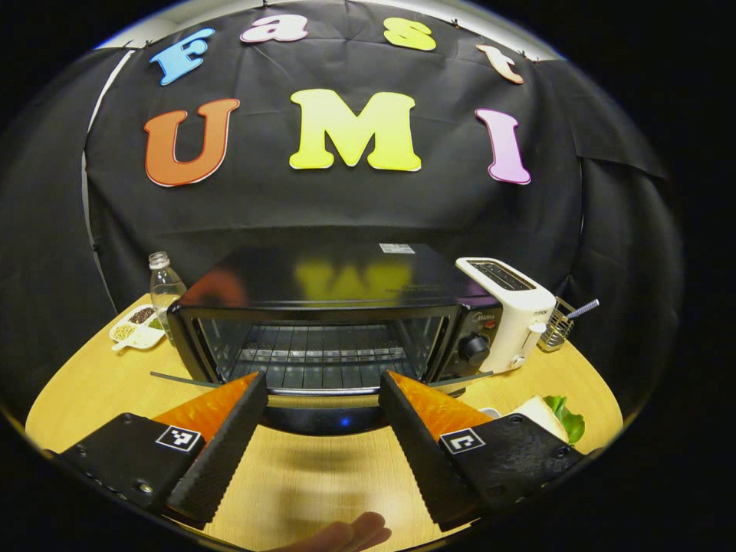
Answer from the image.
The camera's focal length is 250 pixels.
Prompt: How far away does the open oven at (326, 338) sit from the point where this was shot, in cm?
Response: 35.1 centimetres

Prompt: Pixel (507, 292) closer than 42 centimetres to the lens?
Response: yes

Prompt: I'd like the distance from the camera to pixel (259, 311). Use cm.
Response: 17.4 centimetres

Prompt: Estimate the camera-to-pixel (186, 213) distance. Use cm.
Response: 49.0 centimetres

